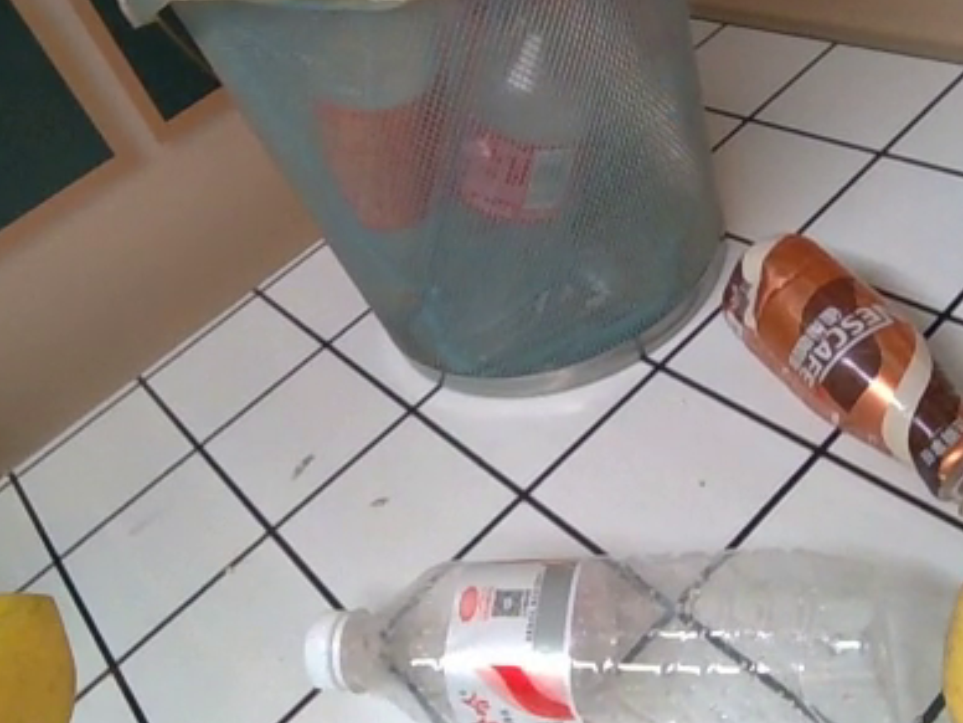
Gust hitting the brown-labelled bottle seen at x=797, y=306 on its centre-facing side: would it move right or left in the photo? -> Right.
Does the brown-labelled bottle seen at x=797, y=306 come before or after the image centre in a right-to-left scan? -> Before.
